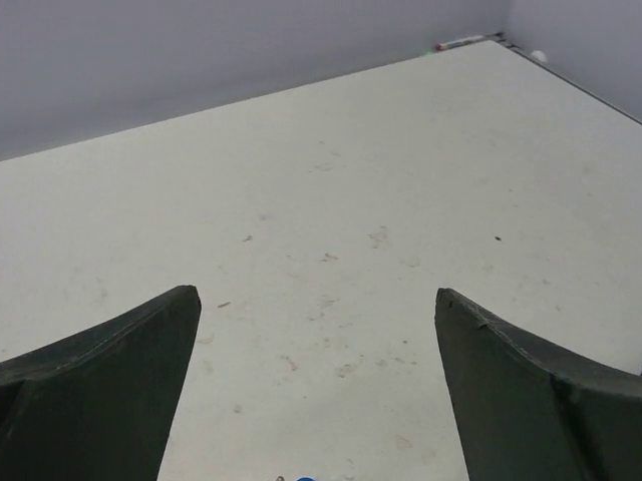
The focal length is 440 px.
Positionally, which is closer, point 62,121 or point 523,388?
point 523,388

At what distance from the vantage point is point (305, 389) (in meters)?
0.386

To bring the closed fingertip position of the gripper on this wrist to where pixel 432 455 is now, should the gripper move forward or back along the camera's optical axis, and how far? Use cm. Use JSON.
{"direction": "forward", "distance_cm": 20.1}

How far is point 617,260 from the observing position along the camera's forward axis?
0.496m

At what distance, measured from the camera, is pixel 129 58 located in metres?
0.628

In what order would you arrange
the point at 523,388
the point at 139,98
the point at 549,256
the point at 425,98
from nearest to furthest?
the point at 523,388 < the point at 549,256 < the point at 139,98 < the point at 425,98

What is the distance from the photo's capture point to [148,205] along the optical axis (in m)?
0.540

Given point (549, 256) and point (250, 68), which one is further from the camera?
point (250, 68)

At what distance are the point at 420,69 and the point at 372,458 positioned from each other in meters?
0.681

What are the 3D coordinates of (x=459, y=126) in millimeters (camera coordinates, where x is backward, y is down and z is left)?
(-674, -178, -218)

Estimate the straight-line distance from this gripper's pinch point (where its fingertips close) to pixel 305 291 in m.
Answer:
0.311

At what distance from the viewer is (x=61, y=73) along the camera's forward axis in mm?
599

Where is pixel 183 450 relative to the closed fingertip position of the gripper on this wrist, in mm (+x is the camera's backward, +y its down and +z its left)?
(-201, 152, 110)

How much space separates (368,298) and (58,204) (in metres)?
0.396

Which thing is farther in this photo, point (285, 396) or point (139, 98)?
point (139, 98)

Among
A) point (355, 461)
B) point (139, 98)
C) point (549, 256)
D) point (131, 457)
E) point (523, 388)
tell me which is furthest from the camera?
point (139, 98)

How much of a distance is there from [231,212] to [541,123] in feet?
1.672

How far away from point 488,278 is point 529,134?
0.312m

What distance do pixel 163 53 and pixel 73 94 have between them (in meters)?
0.139

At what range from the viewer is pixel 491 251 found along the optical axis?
0.501 meters

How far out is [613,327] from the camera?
0.434 m

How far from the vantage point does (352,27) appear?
30.27 inches

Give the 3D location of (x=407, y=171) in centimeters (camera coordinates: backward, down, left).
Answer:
(-59.5, -9.4, -12.0)

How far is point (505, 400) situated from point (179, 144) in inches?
24.18

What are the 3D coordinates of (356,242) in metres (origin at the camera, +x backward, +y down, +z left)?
(-0.507, 0.002, -0.042)

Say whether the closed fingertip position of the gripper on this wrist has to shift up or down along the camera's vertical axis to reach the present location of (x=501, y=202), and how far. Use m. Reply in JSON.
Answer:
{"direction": "up", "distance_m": 0.067}

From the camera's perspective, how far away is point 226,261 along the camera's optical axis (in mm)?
485
